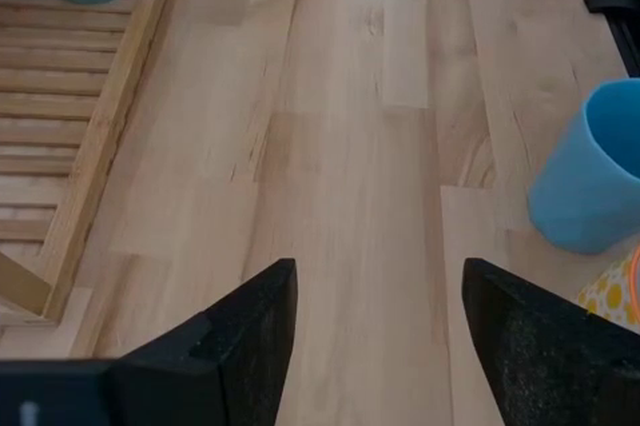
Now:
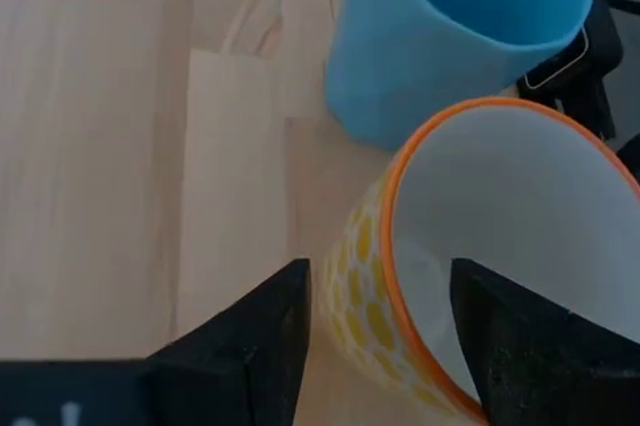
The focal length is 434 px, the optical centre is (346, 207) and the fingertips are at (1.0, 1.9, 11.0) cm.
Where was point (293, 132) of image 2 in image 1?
[511, 241]
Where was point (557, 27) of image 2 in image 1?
out of view
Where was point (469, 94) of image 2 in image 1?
out of view
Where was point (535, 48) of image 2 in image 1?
out of view
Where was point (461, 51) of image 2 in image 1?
out of view
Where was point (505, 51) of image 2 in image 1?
out of view
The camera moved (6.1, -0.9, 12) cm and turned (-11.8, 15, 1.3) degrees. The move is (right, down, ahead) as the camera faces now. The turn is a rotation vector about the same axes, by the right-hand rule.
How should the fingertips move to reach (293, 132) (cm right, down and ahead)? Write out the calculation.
In image 1: (511, 241)
Lens distortion: small
Without the rotation = (511, 241) rotated by (11.8, -15, -1.3) degrees = (390, 149)
Disparity in x = 390 - 293 = 97 px
Pixels from centre = 390 - 346 = 44 px
Depth = (focal length * move right - pixels from centre * move ahead) / disparity = (434 * 6.1 - 44 * 12) / 97 = (2647.4 - 528) / 97 = 2119.4 / 97 = 21.8 cm
Right of the camera = (x - centre x) * depth / focal length = (293 - 346) * 21.8 / 434 = -2.7 cm
Down from the camera = (y - centre y) * depth / focal length = (132 - 207) * 21.8 / 434 = -3.8 cm
Offset = (right, down, depth) - fingertips = (-2.7, -3.8, 21.8) - (1.0, 1.9, 11.0) = (-3.7, -5.7, 10.8) cm
Between the fingers? no
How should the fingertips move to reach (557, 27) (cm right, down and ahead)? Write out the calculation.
In image 1: out of view, so can't triangulate
Depth by eye: about 16.1 cm
Right of the camera = (x - centre x) * depth / focal length = (557 - 346) * 16.1 / 434 = 7.8 cm
Down from the camera = (y - centre y) * depth / focal length = (27 - 207) * 16.1 / 434 = -6.7 cm
Offset = (right, down, depth) - fingertips = (7.8, -6.7, 16.1) - (1.0, 1.9, 11.0) = (6.8, -8.6, 5.1) cm
Between the fingers? no
